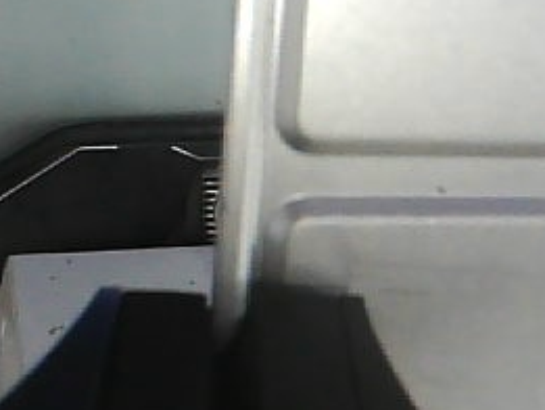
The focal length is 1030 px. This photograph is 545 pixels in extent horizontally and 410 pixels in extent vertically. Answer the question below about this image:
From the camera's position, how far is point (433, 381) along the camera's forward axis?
0.140 meters

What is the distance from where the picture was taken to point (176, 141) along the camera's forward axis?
1030 mm

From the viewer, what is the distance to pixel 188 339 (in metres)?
0.111

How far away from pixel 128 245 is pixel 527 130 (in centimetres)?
89.0

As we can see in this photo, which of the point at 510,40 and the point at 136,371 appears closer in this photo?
the point at 136,371

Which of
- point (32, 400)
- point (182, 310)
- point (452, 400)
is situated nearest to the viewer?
point (32, 400)

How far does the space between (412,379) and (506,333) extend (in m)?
0.014

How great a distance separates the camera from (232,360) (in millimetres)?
112

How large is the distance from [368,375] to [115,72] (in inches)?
35.08

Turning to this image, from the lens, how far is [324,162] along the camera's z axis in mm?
128

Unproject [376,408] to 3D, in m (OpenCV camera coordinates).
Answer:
(0.010, 0.019, 0.098)

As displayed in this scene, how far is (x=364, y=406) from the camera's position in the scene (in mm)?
98

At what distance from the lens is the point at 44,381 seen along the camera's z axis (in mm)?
98

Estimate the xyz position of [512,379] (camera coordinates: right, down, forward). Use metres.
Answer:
(0.032, 0.023, 0.144)

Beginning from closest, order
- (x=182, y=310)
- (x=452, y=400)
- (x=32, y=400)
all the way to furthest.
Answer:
(x=32, y=400), (x=182, y=310), (x=452, y=400)

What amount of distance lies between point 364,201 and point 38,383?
50 mm

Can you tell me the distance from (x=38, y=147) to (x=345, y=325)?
877mm

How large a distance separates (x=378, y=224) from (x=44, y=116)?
866mm

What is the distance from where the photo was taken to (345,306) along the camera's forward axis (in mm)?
118

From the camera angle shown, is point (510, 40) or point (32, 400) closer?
point (32, 400)

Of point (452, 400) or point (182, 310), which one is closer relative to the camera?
point (182, 310)

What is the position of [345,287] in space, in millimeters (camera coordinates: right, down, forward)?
(9, 10, 132)

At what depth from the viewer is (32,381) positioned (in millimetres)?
99
